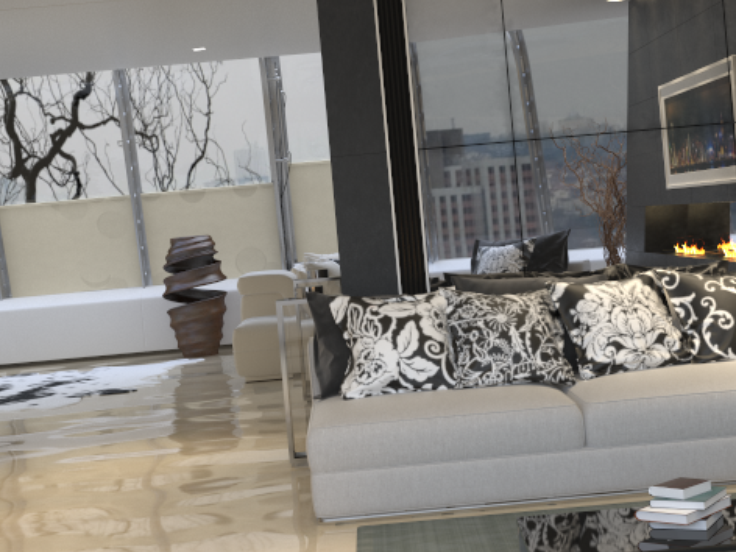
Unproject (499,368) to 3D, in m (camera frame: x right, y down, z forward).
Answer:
(0.59, 0.42, 6.24)

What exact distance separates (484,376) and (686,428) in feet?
3.09

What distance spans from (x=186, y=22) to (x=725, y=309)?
5664 mm

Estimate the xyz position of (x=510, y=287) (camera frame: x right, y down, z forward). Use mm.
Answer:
(690, 55, 6691)

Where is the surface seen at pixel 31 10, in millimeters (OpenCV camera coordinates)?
(-2331, -1845, 9548)

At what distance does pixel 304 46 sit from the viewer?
12.8 meters

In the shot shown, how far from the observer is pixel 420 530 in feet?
18.0

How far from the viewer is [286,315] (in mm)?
7234

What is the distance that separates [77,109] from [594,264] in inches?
345

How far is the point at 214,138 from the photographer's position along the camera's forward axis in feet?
48.4

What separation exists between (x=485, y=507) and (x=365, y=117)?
7.41ft

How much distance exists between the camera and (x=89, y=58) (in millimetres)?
12335

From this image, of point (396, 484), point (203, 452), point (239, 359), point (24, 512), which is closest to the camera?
point (396, 484)

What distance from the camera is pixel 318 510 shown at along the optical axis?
5.78m

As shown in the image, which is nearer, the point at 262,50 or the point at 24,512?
the point at 24,512

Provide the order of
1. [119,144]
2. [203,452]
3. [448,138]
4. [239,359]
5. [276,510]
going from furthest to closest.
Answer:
[119,144] > [239,359] > [203,452] > [448,138] > [276,510]

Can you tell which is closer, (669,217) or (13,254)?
(669,217)

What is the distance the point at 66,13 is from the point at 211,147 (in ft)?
16.6

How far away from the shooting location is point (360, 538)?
5.46m

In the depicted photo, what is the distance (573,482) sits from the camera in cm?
578

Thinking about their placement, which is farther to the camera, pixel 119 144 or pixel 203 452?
pixel 119 144

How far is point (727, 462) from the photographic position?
19.0 ft

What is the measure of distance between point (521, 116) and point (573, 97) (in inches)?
11.2
